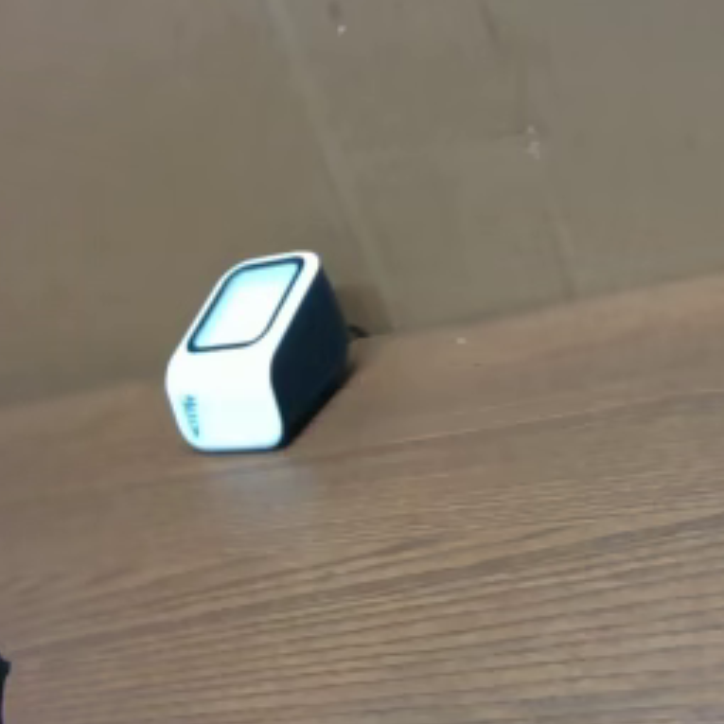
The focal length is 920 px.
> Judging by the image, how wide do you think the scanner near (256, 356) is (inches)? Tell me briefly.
From the image, the width of the scanner near (256, 356) is estimated at 5.5 in.
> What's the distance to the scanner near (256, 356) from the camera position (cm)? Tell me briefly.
Relative to the camera, the scanner near (256, 356) sits at a depth of 57.3 cm.
